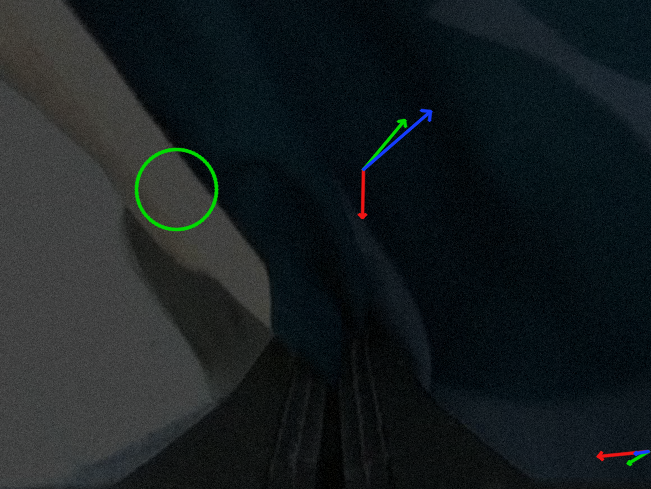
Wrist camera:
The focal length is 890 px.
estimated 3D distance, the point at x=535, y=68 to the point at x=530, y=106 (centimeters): 0.7
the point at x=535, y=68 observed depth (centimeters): 14.5
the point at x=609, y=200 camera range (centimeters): 14.3
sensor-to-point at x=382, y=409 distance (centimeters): 10.1
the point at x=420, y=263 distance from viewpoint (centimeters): 15.1
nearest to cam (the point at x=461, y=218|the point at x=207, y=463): point at x=207, y=463
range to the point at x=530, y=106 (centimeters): 14.5
